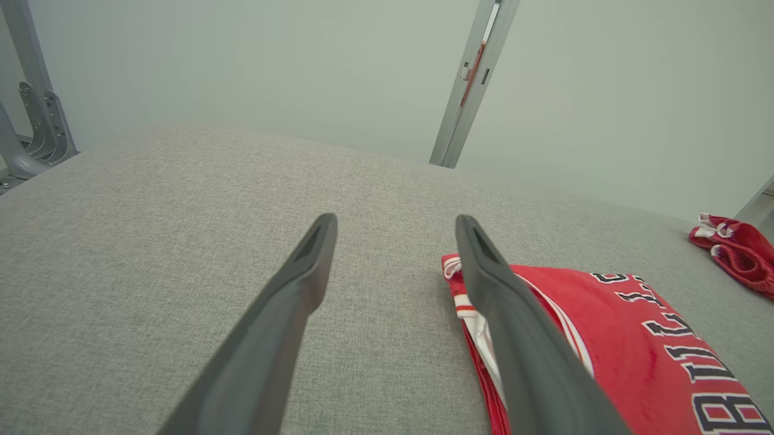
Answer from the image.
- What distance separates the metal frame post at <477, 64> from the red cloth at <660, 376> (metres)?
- 0.656 metres or so.
